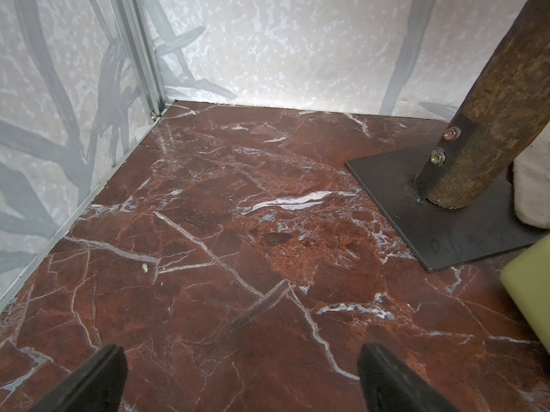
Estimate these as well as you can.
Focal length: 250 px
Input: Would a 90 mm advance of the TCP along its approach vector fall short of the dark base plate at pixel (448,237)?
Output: yes
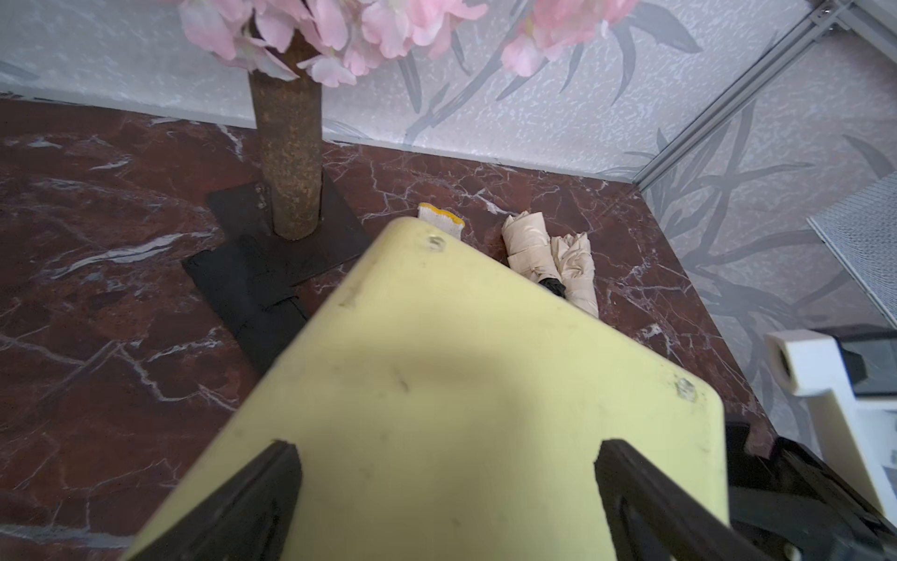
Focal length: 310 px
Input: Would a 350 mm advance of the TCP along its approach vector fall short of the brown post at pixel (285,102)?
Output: no
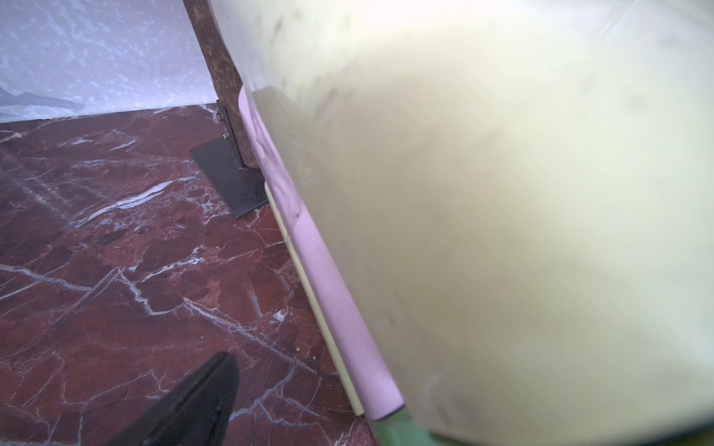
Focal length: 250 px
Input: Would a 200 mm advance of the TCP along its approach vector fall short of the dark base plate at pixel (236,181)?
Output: yes
